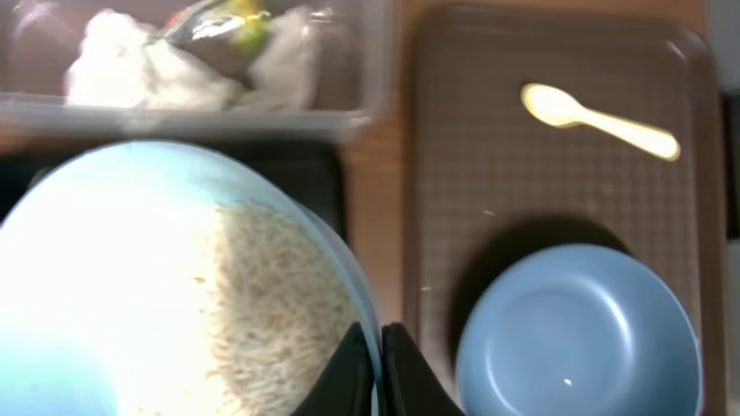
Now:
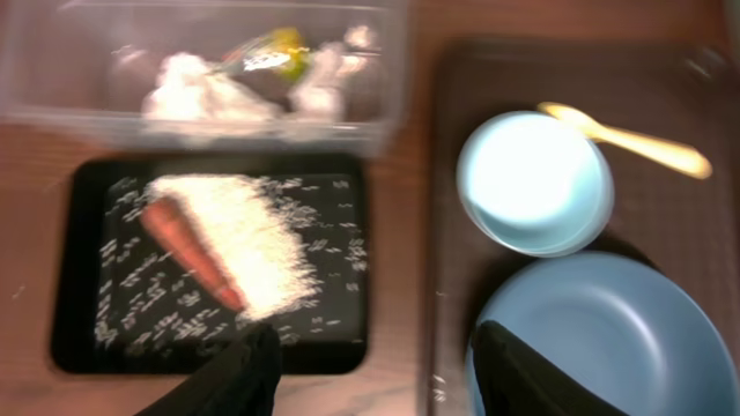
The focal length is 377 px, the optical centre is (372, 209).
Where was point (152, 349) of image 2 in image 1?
hidden
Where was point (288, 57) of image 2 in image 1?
[244, 20]
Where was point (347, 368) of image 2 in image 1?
hidden
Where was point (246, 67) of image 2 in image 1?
[195, 34]
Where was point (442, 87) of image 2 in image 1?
[421, 62]
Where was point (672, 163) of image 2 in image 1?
[647, 146]
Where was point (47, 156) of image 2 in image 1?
out of view
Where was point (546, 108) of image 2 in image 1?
[529, 92]
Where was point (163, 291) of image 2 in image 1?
hidden
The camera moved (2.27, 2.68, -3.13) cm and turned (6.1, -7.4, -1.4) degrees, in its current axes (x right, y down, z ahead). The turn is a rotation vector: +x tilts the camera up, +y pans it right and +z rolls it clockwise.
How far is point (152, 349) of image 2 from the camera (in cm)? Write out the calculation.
In image 1: hidden, so can't triangulate
Depth by eye ~ 34.3 cm
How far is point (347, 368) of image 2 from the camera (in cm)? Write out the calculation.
In image 1: hidden, so can't triangulate
Depth by eye ~ 32.7 cm
